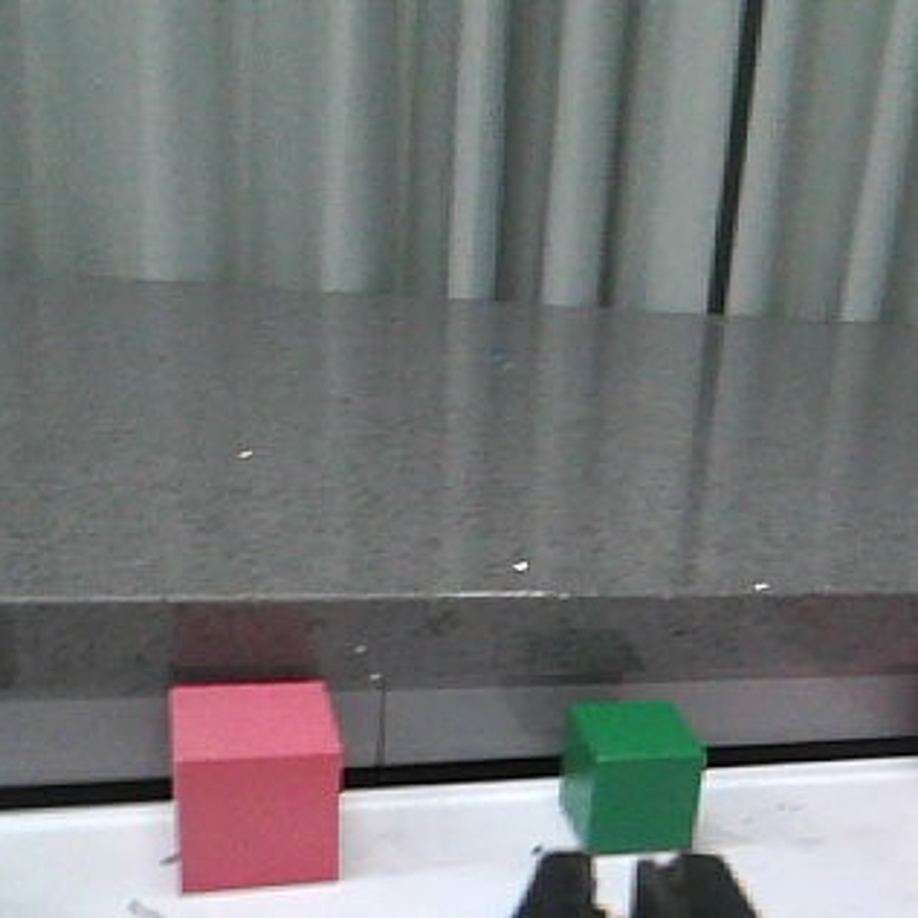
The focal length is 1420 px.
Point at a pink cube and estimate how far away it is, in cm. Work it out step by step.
Location: (256, 751)
Edges: (253, 683), (264, 886)
Span in the image = sqrt((264 - 253)^2 + (886 - 683)^2) = 203 px
True span ≈ 8.0 cm
Depth = focal length * true span / span in the image = 1420 * 8.0 / 203 = 56.0 cm
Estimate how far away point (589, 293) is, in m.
1.235
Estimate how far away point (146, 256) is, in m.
1.097
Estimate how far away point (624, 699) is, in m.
0.645
